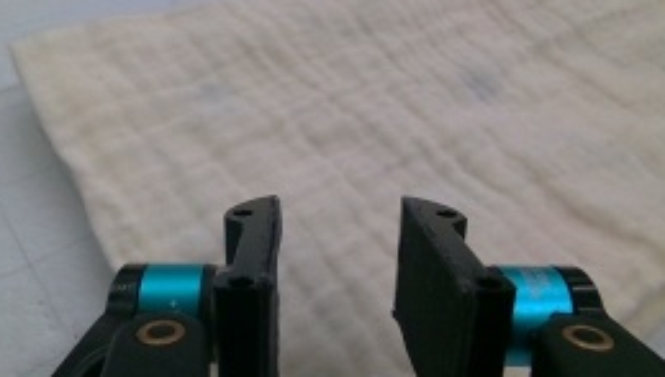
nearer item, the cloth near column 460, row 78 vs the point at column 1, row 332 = the point at column 1, row 332
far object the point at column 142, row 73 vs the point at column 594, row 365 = the point at column 142, row 73
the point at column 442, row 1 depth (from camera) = 21.1 cm
